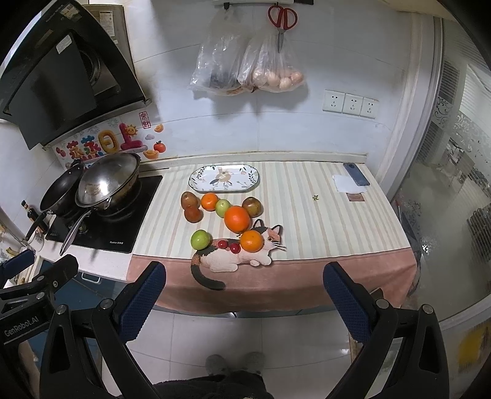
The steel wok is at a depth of 53.4 centimetres.
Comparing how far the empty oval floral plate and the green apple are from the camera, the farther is the empty oval floral plate.
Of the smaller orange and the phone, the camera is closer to the smaller orange.
